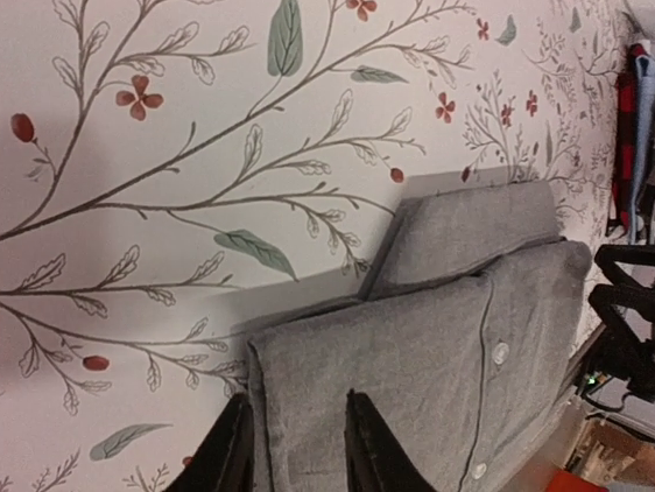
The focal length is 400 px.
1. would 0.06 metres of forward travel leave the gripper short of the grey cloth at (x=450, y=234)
Yes.
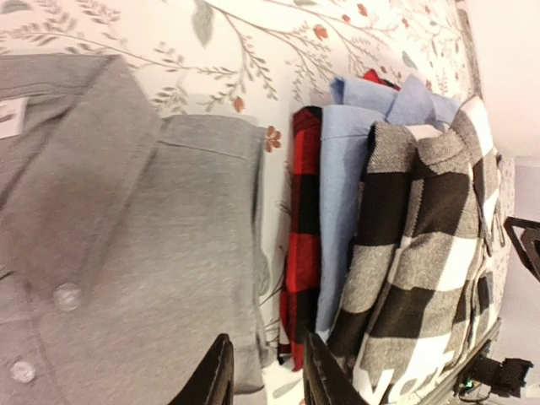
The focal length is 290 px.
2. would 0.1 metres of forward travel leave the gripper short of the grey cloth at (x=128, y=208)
No.
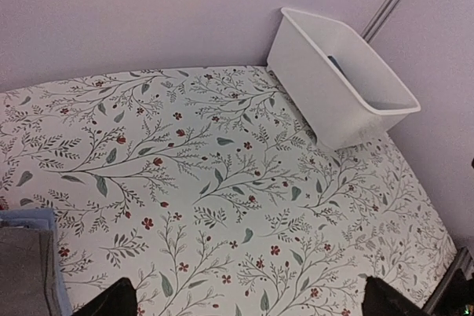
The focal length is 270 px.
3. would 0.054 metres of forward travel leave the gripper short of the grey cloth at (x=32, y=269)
Yes.
